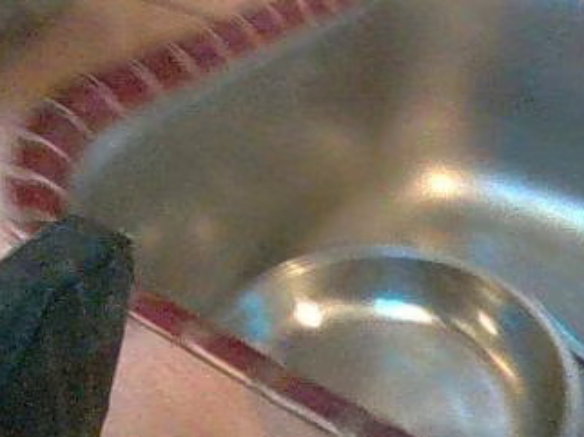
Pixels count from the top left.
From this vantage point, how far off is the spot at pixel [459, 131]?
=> 41.6 cm from the camera.
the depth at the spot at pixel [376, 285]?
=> Depth: 34.6 cm.
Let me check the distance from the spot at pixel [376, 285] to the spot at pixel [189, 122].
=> That's roughly 12.5 cm.
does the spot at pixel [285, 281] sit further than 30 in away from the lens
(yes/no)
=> no
